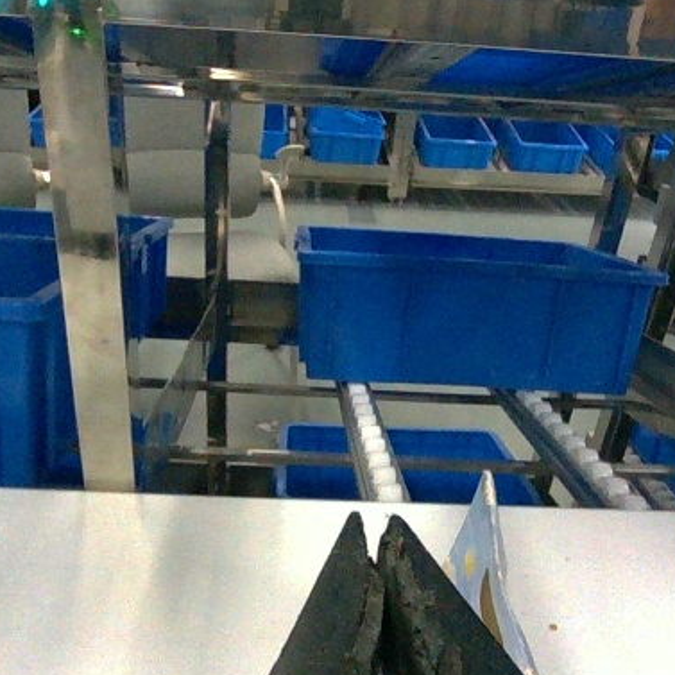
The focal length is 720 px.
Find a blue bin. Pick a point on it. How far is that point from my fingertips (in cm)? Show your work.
Where the fingertips would meet: at (371, 530), depth ≈ 10.1 cm
Blue bin: at (428, 308), depth ≈ 90.3 cm
Forward = object depth - fingertip depth = 90.3 - 10.1 = 80.2 cm
Right of the fingertips ≈ 14.4 cm
Down from the fingertips ≈ -9.9 cm
Total distance = sqrt(forward^2 + right^2 + down^2) = sqrt(80.2^2 + 14.4^2 + (-9.9)^2) = 82.1 cm
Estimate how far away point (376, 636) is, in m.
0.081
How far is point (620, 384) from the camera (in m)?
0.952
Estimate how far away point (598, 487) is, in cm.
69.9
